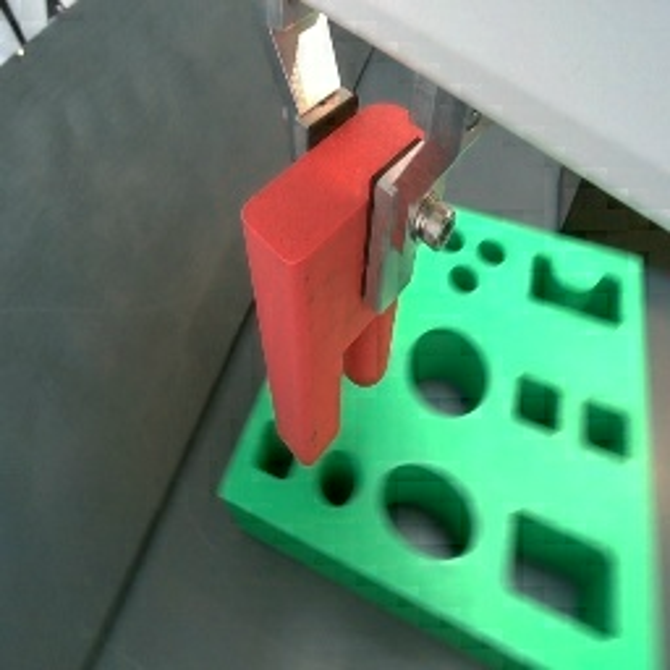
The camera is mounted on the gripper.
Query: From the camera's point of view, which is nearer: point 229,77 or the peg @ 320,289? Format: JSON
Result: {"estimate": "peg @ 320,289"}
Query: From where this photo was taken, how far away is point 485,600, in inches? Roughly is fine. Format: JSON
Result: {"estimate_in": 8}
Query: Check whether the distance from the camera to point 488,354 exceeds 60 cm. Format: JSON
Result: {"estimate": false}
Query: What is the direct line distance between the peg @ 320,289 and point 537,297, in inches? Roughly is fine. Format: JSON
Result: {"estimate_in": 11}
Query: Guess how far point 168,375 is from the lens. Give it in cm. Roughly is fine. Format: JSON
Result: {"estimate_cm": 31}
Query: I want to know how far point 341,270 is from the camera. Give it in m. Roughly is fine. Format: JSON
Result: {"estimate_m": 0.12}
